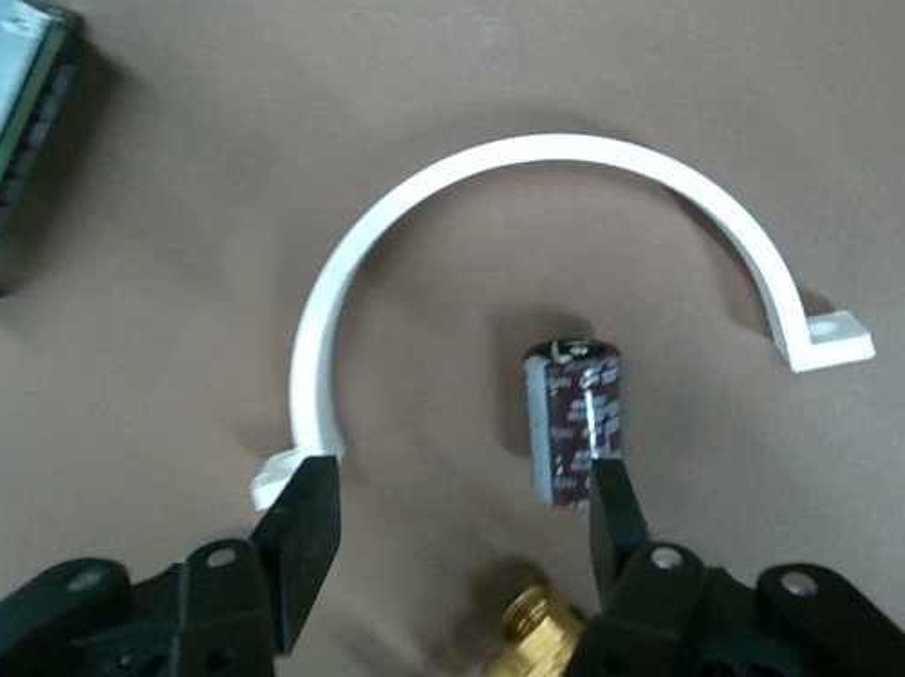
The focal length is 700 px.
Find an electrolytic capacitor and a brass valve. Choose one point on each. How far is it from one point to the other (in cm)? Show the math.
Electrolytic capacitor: pixel (569, 374), depth: about 21.2 cm
Brass valve: pixel (542, 627), depth: about 22.8 cm
Difference across the image: about 8.6 cm
Depth difference = 22.8 - 21.2 = 1.6 cm
Total distance = sqrt(difference across the image^2 + depth difference^2) = sqrt(8.6^2 + 1.6^2) = 8.7 cm
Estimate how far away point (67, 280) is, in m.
0.23
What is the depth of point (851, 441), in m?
0.24
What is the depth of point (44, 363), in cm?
23.7
